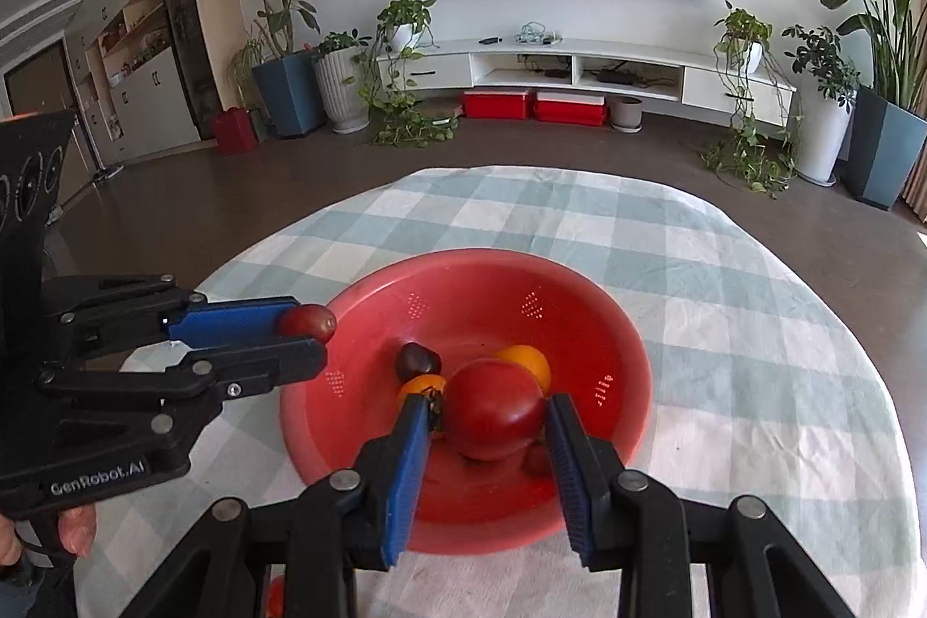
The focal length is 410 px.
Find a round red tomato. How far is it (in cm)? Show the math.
Location: (493, 402)
Endpoints: (493, 358), (493, 460)
Size in the image = 460 - 358 = 102 px
Physical size ~ 3.0 cm
Depth = focal length * physical size / size in the image = 410 * 3.0 / 102 = 12.1 cm
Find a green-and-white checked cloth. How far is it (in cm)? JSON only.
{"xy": [769, 399], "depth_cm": 22.5}
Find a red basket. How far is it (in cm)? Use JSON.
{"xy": [468, 304], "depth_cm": 28.1}
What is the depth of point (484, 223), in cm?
40.3
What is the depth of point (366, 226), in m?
0.41
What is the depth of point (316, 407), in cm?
20.2
